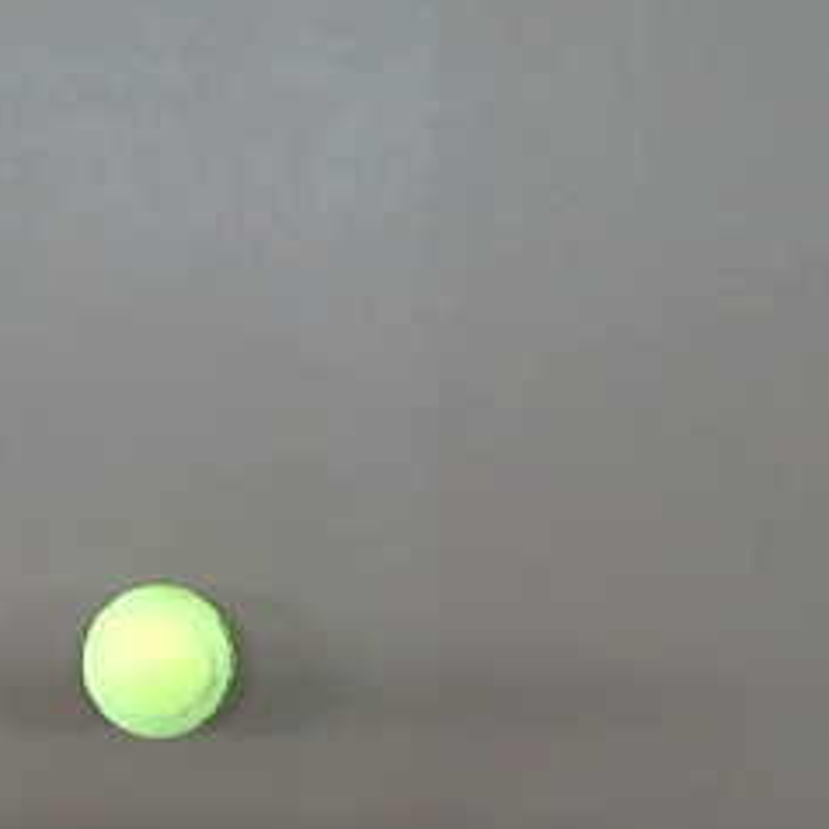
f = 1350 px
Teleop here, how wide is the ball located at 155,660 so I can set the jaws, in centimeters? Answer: In reality, the ball located at 155,660 is 6.7 cm wide.
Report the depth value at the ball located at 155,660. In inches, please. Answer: From where the picture was taken, the ball located at 155,660 is about 22.5 in away.
